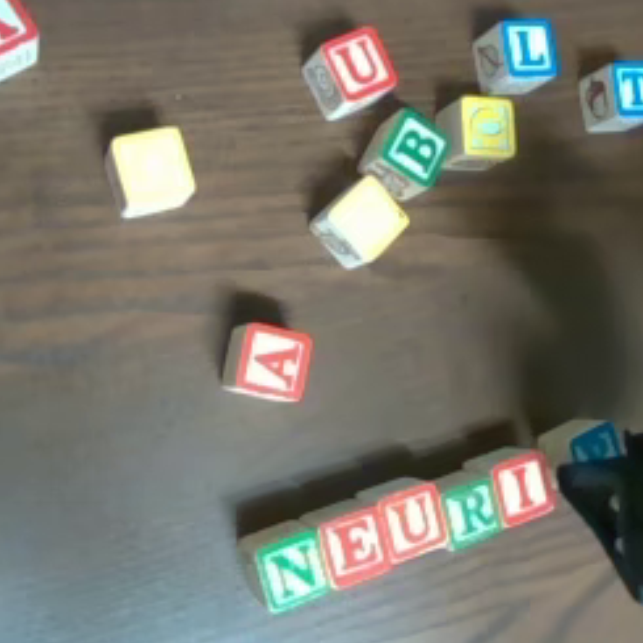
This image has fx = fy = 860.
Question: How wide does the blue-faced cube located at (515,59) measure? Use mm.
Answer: 42 mm

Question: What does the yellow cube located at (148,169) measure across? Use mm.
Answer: 33 mm

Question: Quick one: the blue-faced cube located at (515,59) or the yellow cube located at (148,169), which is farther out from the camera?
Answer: The blue-faced cube

